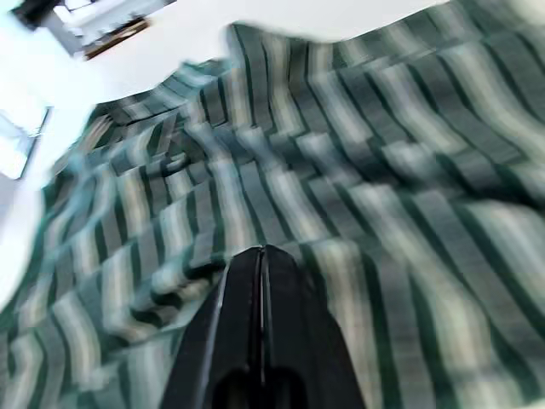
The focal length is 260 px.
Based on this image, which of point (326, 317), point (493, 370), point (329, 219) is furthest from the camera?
point (329, 219)

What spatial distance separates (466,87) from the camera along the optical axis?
0.16 metres

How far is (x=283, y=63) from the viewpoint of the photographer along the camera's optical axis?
0.685 ft

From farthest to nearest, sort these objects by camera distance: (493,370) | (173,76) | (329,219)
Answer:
(173,76) → (329,219) → (493,370)

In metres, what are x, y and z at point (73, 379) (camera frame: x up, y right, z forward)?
(-0.090, -0.113, 0.146)

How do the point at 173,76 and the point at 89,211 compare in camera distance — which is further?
the point at 173,76

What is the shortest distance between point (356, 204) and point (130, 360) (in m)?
0.14

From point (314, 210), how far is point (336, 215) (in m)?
0.01

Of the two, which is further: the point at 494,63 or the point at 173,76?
the point at 173,76

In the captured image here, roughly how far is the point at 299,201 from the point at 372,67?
4.76 inches

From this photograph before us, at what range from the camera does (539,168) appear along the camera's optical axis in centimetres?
12.7

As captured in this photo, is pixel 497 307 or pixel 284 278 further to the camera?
pixel 497 307

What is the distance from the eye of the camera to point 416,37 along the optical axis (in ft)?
0.62

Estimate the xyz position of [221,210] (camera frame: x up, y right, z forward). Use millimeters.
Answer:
(7, -31, 166)

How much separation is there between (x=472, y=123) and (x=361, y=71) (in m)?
0.08

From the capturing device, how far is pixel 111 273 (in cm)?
17.0

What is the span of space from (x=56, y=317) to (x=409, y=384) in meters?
0.21

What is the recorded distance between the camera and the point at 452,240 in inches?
4.83

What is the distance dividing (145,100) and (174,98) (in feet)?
0.15

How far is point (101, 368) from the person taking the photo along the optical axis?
140 millimetres

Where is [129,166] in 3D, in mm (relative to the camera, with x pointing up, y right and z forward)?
(48, -122, 224)

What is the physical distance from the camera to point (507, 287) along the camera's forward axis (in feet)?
0.36

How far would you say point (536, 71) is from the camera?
0.15 m
